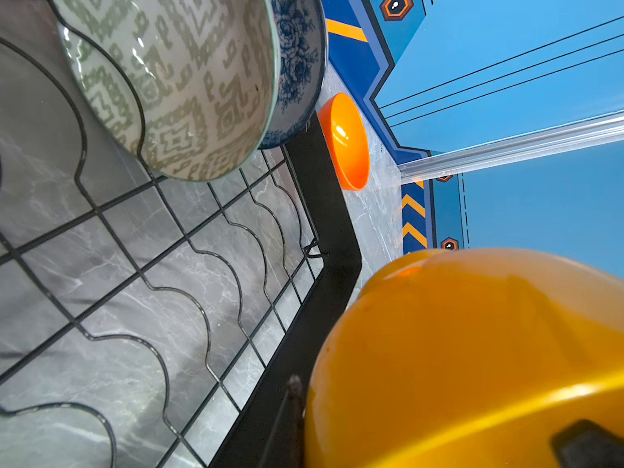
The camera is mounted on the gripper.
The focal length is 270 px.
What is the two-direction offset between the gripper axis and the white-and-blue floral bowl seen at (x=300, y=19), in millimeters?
left 6 mm; up 132 mm
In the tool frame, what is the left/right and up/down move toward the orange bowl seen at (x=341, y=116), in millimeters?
right 41 mm; up 62 mm
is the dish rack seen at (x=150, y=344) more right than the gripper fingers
no
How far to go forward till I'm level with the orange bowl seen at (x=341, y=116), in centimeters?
roughly 32.8 cm
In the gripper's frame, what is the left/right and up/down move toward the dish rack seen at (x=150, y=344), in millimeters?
left 104 mm; down 48 mm
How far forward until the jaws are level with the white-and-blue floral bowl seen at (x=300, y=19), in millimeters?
roughly 179 mm
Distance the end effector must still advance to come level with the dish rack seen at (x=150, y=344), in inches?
roughly 2.8 in
